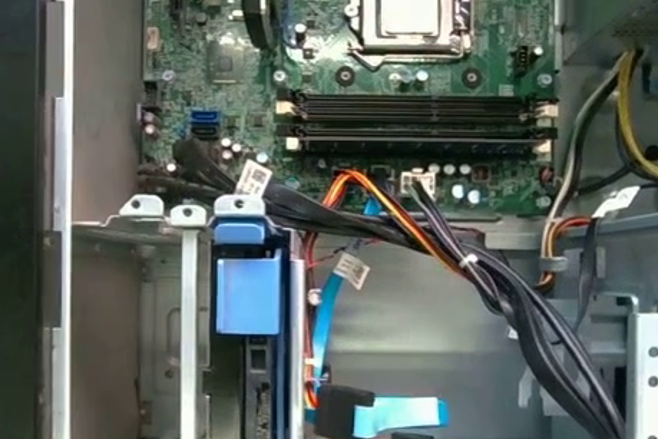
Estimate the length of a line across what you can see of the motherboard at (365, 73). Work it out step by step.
True span ≈ 24.7 cm
Edges: (144, 73), (555, 73)
Span in the image = 555 − 144 = 411 px
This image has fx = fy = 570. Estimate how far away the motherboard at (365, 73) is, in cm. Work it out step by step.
Distance = focal length × true span / span in the image = 570 × 24.7 / 411 = 34.3 cm
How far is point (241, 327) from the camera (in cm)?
19.8
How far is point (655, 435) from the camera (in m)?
0.192
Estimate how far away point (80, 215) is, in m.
0.238
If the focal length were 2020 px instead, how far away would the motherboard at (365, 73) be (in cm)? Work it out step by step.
Distance = focal length × true span / span in the image = 2020 × 24.7 / 411 = 121.4 cm
